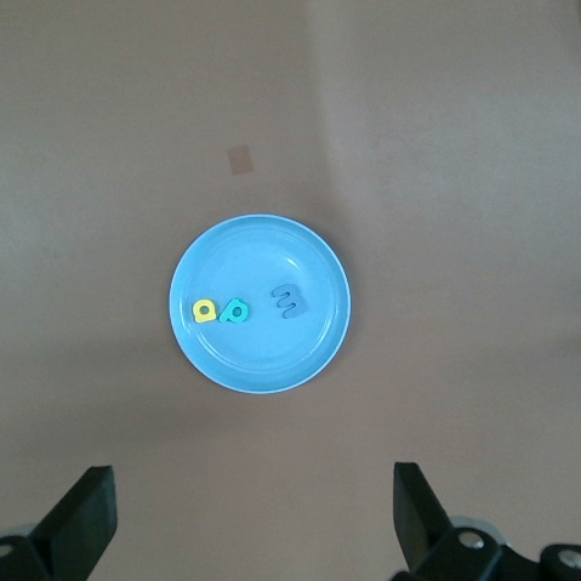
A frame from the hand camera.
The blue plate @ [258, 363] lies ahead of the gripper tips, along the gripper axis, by 15 inches.
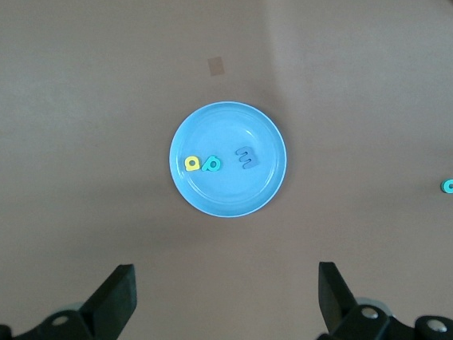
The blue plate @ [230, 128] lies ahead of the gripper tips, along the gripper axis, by 15 inches.
